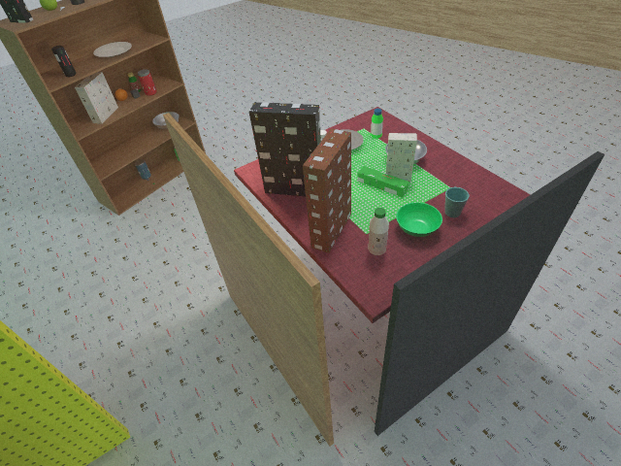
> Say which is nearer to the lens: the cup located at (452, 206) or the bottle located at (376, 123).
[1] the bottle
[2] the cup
2
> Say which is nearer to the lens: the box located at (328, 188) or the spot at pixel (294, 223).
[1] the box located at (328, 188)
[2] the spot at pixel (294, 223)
1
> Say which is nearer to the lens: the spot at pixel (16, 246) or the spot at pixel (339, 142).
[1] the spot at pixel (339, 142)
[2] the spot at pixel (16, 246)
1
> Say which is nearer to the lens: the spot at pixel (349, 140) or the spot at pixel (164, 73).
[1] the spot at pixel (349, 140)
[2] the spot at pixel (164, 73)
1
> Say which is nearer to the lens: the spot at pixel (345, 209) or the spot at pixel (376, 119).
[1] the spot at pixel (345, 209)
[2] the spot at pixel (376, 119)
1
